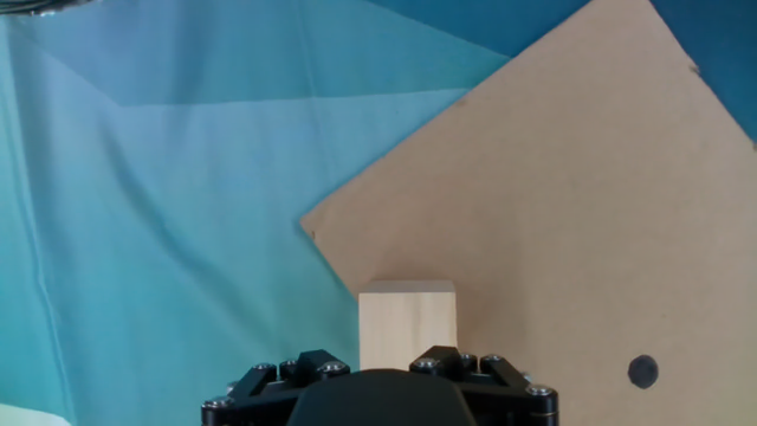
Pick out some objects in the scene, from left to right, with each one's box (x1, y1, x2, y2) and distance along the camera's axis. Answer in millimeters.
brown cardboard sheet: [302, 0, 757, 426], 374 mm
black round disc: [628, 355, 659, 389], 372 mm

